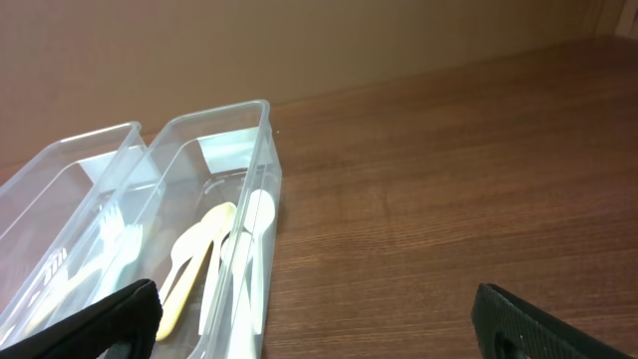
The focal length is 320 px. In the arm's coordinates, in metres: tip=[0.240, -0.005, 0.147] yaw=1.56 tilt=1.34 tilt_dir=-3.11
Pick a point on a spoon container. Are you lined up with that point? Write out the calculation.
Spoon container: at (203, 150)
Going straight down, the gripper lands: below the image
Gap right in the image ≈ -0.176 m
Gap up in the image ≈ 0.309 m
Image right, in the arm's axes = (cos(yaw), sin(yaw)) = (cos(1.56), sin(1.56)) = (0.011, 1.000)
Image up, in the arm's axes = (-sin(yaw), cos(yaw)) = (-1.000, 0.011)
Move = gap right * image right + gap up * image up = -0.176 * (0.011, 1.000) + 0.309 * (-1.000, 0.011) = (-0.311, -0.173) m
Goal = tip + move = (0.240, -0.005) + (-0.311, -0.173) = (-0.071, -0.178) m
Length of the move = sqrt((-0.311)^2 + (-0.173)^2) = 0.356 m
Lined up (within 0.02 m)? 0.356 >= 0.02, so no
